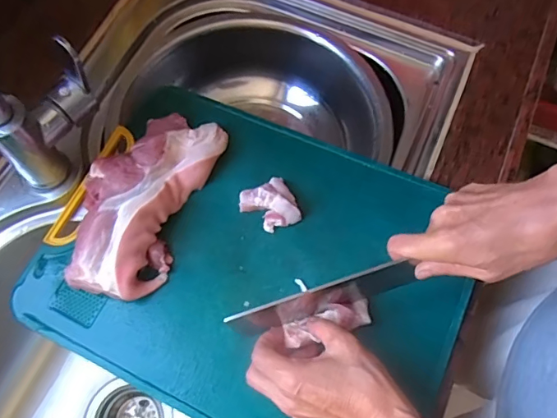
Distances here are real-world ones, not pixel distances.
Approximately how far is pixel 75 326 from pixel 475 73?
50.2 centimetres

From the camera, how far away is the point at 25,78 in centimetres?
53.3

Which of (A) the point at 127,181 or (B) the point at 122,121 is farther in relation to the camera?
(B) the point at 122,121

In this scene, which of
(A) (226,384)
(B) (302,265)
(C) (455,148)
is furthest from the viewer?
(C) (455,148)

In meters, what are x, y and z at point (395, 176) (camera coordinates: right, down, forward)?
(0.120, -0.034, 0.487)

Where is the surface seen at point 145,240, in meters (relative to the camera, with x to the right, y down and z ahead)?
(-0.124, 0.029, 0.439)

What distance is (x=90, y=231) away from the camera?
0.42 meters

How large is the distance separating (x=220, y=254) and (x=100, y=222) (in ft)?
0.38

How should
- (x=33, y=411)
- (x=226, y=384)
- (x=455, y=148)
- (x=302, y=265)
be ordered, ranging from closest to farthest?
1. (x=226, y=384)
2. (x=302, y=265)
3. (x=455, y=148)
4. (x=33, y=411)

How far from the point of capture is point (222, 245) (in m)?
0.47

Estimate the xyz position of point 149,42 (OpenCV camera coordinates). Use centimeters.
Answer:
(-15.7, -20.3, 56.9)

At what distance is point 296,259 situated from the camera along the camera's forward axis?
1.501 ft

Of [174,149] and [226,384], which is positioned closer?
[226,384]

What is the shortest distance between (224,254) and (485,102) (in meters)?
0.33

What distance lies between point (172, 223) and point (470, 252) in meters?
0.28

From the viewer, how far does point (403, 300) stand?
43.4 cm

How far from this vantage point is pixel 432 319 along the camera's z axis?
0.43 m

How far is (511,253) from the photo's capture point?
314 millimetres

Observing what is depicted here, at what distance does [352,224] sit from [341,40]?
0.858ft

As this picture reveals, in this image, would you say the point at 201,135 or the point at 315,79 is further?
the point at 315,79

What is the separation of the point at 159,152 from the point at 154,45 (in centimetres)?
17.3

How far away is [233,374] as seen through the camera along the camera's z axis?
1.370ft

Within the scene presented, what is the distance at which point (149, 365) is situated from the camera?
42.3 centimetres
